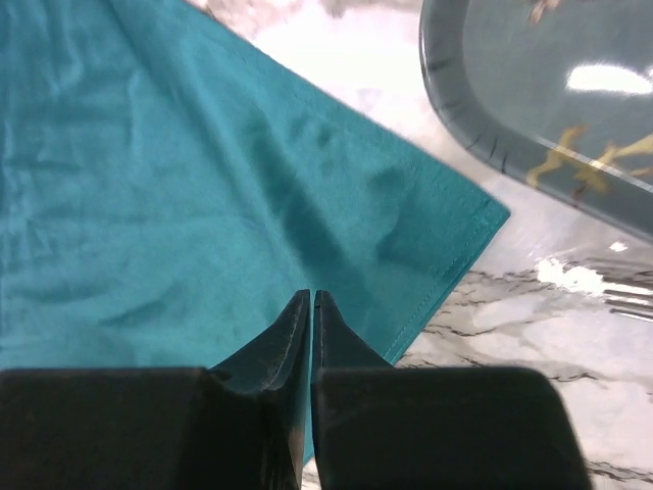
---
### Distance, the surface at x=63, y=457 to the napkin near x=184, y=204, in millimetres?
193

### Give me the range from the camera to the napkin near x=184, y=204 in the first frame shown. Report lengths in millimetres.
211

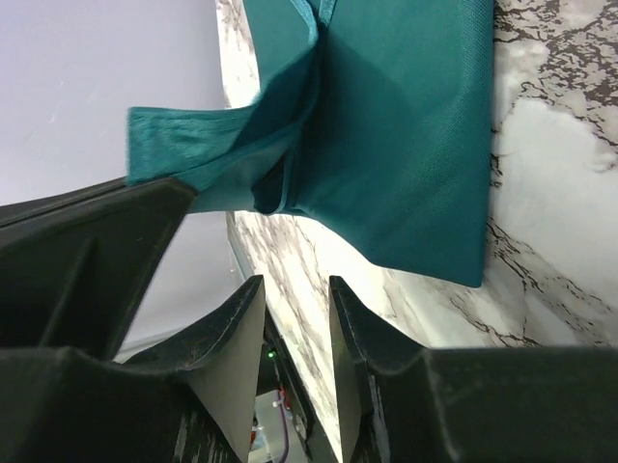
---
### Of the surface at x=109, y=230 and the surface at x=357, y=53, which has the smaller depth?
surface at x=109, y=230

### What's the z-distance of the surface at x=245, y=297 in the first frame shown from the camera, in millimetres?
218

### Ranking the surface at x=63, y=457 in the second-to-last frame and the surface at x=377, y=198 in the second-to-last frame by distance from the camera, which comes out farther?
surface at x=377, y=198 in the second-to-last frame

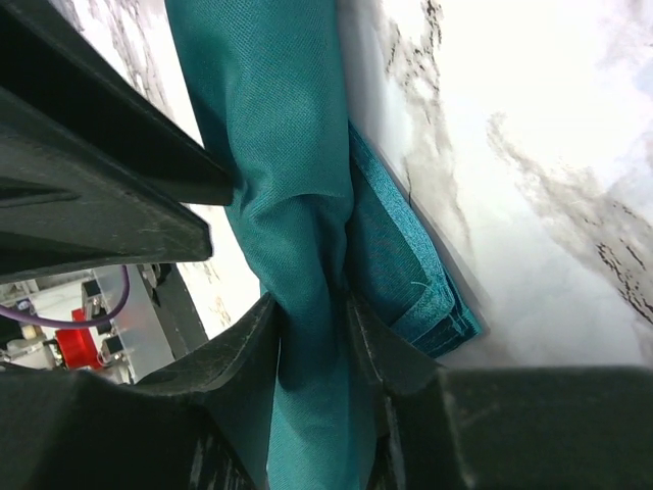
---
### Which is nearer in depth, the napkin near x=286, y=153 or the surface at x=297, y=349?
napkin near x=286, y=153

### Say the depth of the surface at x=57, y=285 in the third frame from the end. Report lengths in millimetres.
276

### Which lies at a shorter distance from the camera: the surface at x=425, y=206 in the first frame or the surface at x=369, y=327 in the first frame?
surface at x=425, y=206 in the first frame

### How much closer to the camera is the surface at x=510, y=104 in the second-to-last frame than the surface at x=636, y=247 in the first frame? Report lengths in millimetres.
22

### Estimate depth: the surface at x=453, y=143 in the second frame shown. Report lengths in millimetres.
133

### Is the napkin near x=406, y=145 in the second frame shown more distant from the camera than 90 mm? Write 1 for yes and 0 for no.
1

